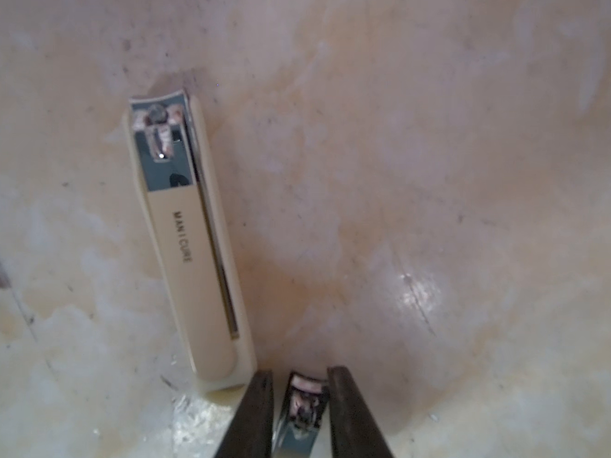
Input: Say the depth of the larger cream clipper @ (x=193, y=245). Tell me briefly.
Output: Depth: 9.0 centimeters.
Input: Say how far the larger cream clipper @ (x=193, y=245) is from the small silver clipper @ (x=303, y=406). Tell me briefly.
Output: The distance is about 6.0 centimeters.
Input: i need the depth for the surface at (x=316, y=375)
Tell me briefly.
Output: 10.5 centimeters from the camera.
Input: Find the distance between the small silver clipper @ (x=303, y=406) and the camera. Tell me briefly.
Output: The depth is 10.2 centimeters.
Input: Along the viewing direction, how far away is the surface at (x=289, y=112)? Tell me briefly.
Output: About 9.5 centimeters.
